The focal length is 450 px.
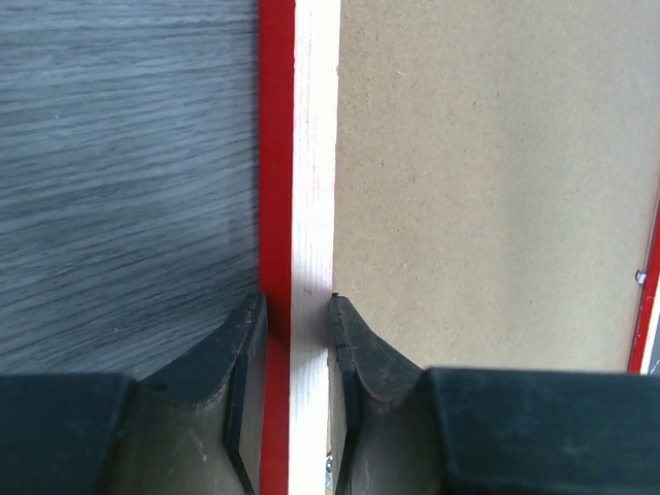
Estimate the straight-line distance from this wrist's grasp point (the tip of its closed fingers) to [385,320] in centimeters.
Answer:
4.5

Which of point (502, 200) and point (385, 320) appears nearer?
point (385, 320)

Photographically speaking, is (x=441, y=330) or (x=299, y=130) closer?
(x=299, y=130)

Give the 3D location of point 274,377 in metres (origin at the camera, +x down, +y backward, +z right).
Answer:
(0.043, -0.147, -0.019)

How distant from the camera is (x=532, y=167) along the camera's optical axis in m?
0.224

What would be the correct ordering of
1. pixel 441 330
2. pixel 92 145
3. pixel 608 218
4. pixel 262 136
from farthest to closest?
pixel 608 218 > pixel 441 330 > pixel 262 136 > pixel 92 145

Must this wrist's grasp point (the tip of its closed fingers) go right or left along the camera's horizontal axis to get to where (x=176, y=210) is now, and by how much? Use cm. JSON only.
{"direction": "left", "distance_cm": 3.2}

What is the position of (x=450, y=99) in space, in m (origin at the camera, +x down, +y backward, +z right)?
(-0.058, -0.178, 0.047)

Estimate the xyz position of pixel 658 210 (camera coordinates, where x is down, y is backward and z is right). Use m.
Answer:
(-0.026, -0.332, 0.235)

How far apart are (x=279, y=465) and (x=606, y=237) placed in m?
0.250

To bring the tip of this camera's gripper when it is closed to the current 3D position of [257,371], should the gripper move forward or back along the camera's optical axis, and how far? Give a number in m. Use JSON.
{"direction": "back", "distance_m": 0.029}

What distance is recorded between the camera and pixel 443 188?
0.608 ft

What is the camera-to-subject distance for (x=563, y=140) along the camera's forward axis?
237 millimetres

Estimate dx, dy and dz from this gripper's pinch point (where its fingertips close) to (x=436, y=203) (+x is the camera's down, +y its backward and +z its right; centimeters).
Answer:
(-3.7, -3.5, 5.5)

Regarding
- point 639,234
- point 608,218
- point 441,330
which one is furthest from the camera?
point 639,234

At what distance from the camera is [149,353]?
0.129 m

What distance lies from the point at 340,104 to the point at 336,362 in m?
0.086

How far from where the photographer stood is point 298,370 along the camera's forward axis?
14.5 cm

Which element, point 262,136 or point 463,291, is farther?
point 463,291

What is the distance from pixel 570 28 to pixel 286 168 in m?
0.176

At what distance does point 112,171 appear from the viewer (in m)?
0.114

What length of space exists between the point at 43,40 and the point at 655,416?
12.7 cm

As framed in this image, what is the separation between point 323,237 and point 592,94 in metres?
0.194

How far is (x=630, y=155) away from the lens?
0.945ft

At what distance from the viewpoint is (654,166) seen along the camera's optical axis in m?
0.314

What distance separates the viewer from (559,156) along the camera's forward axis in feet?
0.778

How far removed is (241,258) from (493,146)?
0.412ft
